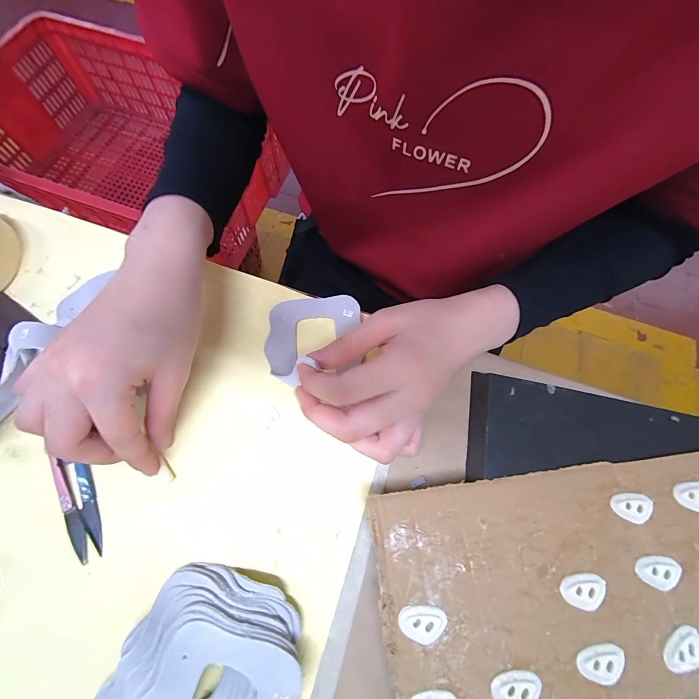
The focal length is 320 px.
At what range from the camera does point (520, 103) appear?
0.574ft

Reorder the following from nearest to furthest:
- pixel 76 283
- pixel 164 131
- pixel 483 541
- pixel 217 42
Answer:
pixel 483 541 < pixel 217 42 < pixel 76 283 < pixel 164 131

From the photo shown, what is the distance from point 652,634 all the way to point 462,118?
318 millimetres

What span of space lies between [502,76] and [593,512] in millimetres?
260

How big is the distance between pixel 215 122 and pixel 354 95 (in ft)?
0.547

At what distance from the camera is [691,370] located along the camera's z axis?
1026 millimetres

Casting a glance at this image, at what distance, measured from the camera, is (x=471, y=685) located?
16.8cm

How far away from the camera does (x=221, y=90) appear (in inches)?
10.59

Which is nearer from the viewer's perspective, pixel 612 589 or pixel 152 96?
pixel 612 589

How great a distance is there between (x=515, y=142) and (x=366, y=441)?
7.94 inches

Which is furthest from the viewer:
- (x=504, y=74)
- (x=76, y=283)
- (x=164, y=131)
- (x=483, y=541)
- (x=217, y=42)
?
(x=164, y=131)

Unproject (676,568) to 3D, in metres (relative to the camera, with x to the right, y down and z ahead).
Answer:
(0.194, 0.130, 0.187)

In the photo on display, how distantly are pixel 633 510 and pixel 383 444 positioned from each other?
165 millimetres

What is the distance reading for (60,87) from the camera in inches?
30.10

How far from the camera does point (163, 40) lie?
24.4 cm

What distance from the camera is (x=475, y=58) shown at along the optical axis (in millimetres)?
167

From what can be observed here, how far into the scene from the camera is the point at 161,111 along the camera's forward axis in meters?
0.812

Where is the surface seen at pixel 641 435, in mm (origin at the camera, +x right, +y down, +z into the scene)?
(202, 60, 219)

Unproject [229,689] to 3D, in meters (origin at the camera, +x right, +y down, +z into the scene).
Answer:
(-0.065, 0.183, 0.170)

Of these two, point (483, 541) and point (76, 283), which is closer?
point (483, 541)

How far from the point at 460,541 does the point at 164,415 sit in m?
0.202

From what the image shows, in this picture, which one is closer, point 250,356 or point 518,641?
point 518,641

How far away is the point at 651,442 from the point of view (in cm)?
21.7
